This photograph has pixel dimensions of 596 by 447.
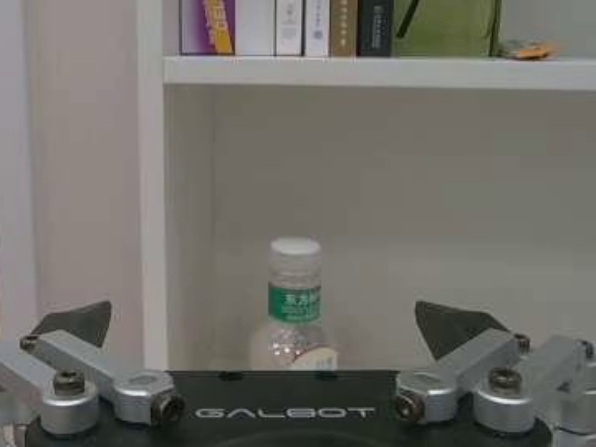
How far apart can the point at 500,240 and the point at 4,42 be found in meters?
0.575

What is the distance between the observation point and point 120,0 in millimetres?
663

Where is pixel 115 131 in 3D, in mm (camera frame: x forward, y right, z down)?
(702, -203, -102)

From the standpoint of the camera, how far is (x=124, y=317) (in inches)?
30.01

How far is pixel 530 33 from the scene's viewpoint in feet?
2.147

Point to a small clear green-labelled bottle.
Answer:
[290,313]

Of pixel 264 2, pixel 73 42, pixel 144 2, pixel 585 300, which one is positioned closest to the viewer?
pixel 144 2

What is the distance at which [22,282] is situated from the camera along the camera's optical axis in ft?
2.440

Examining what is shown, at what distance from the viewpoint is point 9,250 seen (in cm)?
73.4

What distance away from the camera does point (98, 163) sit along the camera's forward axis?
0.714 metres

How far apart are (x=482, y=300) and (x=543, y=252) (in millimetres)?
81

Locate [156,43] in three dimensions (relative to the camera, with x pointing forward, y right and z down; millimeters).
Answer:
(433, -97, -123)

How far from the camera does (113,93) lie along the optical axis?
0.691 metres

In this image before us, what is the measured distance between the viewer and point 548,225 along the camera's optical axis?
0.711 meters

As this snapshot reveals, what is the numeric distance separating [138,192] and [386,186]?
0.270 m

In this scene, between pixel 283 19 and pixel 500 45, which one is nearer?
pixel 283 19

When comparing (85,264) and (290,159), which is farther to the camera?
(85,264)

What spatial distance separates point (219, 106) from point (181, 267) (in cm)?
21.9
